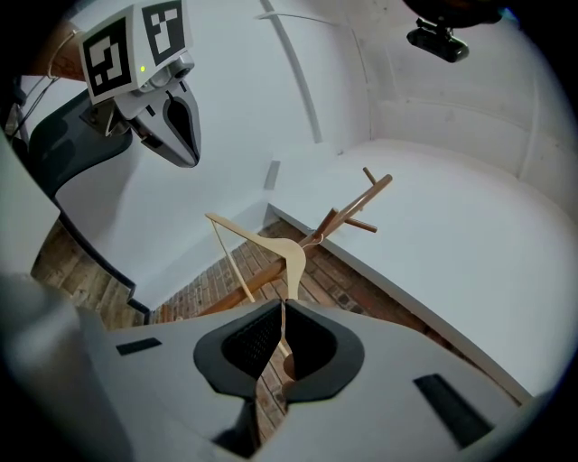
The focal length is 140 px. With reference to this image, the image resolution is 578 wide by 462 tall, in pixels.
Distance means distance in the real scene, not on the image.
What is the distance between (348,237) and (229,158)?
0.854 meters

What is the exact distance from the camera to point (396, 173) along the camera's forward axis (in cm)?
69.8

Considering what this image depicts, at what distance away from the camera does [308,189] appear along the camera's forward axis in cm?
89.8

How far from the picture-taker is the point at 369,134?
1268 mm

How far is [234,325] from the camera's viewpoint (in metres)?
0.066

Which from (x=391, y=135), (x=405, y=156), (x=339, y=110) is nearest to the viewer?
(x=405, y=156)

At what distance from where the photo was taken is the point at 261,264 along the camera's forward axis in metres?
0.751

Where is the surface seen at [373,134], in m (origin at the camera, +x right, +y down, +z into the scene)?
(1.002, -1.144, 1.278)

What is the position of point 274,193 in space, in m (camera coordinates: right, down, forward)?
(-0.108, -0.264, 0.946)

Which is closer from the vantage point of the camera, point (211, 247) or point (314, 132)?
point (211, 247)

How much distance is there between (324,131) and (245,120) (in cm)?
67.7

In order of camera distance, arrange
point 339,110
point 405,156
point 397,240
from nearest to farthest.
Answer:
point 397,240 < point 405,156 < point 339,110

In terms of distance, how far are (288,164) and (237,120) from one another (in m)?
0.467

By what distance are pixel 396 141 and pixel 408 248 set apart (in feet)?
4.995

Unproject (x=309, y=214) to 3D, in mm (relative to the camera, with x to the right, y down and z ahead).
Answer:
(103, -85, 699)

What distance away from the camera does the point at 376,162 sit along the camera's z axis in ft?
2.870

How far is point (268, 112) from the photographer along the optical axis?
0.797 m

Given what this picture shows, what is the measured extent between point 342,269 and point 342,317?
55.6 cm

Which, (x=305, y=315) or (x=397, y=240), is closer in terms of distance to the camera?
(x=305, y=315)

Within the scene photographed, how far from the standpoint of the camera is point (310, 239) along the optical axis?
1.098 feet

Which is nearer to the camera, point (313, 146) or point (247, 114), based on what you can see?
point (247, 114)

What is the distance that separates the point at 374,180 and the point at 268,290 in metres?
0.647

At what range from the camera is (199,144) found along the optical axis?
0.159 metres
